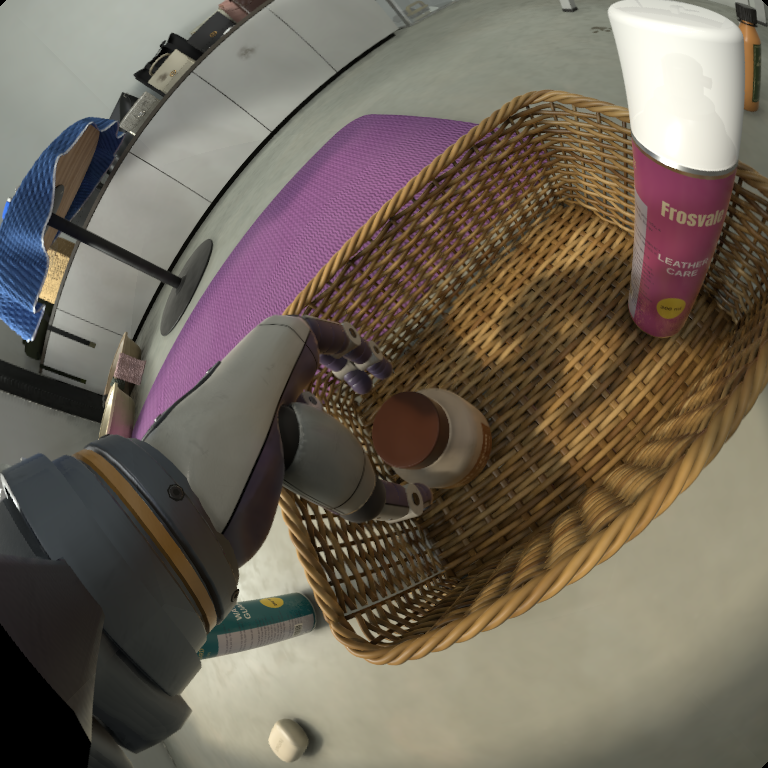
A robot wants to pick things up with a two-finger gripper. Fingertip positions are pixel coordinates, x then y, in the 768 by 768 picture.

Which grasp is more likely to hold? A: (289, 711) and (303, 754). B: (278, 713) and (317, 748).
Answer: B

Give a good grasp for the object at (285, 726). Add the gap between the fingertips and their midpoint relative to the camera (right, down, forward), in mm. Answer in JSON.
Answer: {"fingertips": [[276, 713], [312, 761]], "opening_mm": 90, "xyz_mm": [-122, 478, 236]}

